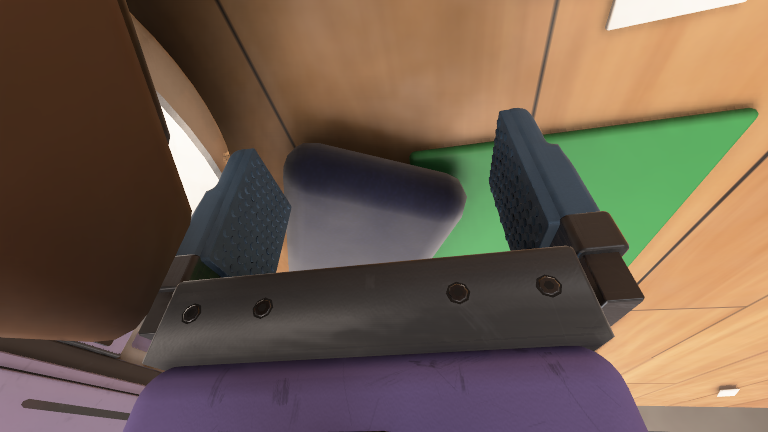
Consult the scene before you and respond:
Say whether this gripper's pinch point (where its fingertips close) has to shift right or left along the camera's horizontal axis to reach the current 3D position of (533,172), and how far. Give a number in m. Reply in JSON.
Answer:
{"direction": "right", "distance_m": 0.046}

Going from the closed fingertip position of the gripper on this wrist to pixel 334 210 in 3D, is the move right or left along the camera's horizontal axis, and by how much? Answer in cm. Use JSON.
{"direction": "left", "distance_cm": 2.6}

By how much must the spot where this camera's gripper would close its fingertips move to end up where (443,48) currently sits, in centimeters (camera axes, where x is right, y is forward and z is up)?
(3.0, 1.0, 5.6)

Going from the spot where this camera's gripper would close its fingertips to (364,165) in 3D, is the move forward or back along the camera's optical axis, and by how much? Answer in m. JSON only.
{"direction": "forward", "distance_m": 0.033}

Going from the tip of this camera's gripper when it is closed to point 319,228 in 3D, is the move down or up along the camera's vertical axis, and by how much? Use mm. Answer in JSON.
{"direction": "down", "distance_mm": 29}

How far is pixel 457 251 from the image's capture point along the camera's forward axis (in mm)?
260

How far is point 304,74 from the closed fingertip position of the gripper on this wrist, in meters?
0.067

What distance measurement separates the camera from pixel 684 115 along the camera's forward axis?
0.161 m

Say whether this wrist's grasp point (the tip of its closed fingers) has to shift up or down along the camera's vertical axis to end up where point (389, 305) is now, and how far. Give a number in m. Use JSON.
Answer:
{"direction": "down", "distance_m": 0.040}

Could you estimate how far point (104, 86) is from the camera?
3.1 centimetres

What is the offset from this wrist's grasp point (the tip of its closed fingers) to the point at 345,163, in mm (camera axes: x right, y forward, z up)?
(-18, 31, 7)

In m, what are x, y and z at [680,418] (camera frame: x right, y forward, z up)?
(1.910, 1.933, -1.304)

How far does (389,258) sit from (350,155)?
79mm

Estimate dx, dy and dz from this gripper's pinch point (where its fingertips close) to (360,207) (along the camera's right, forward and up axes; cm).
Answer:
(-1.1, 3.8, -1.7)

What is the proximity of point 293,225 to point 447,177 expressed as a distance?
100 mm

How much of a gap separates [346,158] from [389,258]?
0.262 ft

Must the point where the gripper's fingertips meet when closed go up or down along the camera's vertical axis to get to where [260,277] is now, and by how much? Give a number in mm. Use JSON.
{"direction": "down", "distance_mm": 37}

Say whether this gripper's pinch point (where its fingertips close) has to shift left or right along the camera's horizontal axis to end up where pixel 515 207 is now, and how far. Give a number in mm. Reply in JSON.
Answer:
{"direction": "right", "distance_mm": 47}

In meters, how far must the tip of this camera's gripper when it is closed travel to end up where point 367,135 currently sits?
0.057

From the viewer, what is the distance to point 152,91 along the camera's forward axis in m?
0.072
